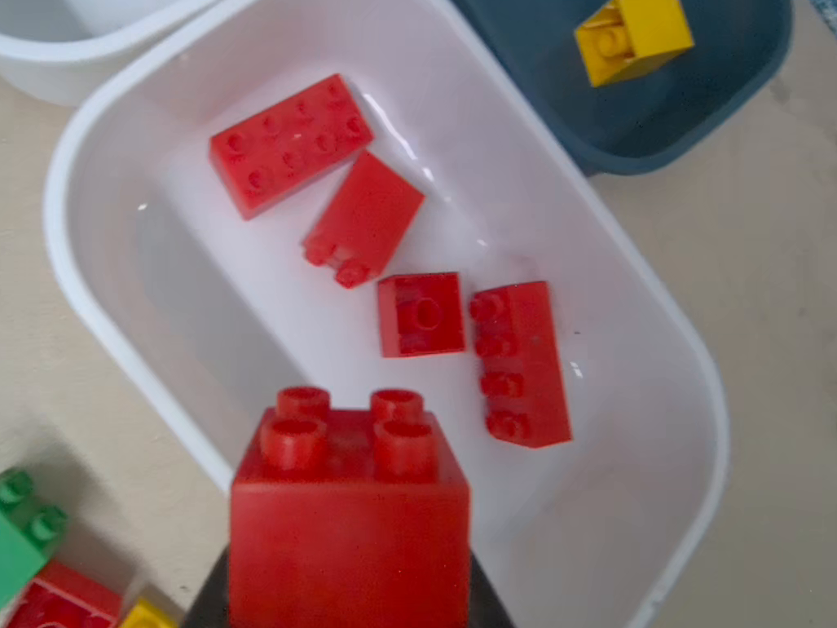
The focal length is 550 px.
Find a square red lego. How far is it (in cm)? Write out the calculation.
Pixel: (420, 300)
Edges: (379, 318), (462, 310)
Size in pixels = sqrt((462 - 379)^2 + (318 - 310)^2) = 83 px
Real size ≈ 3.6 cm
Distance = focal length * real size / size in pixels = 550 * 3.6 / 83 = 23.9 cm
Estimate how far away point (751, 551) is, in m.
0.29
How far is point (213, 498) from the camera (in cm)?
22.6
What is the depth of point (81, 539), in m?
0.21
